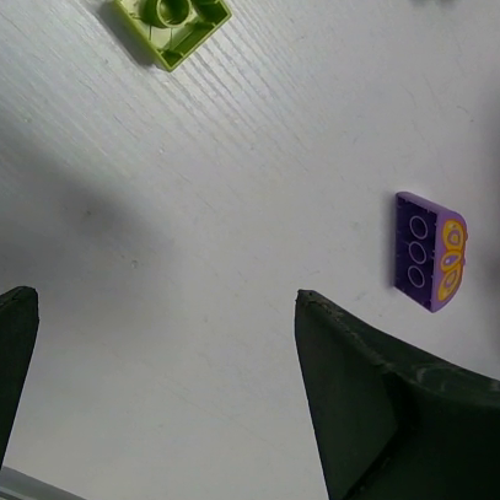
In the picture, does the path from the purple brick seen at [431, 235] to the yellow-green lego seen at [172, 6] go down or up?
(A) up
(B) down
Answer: A
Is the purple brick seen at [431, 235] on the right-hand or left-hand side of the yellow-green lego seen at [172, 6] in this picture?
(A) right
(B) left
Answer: A
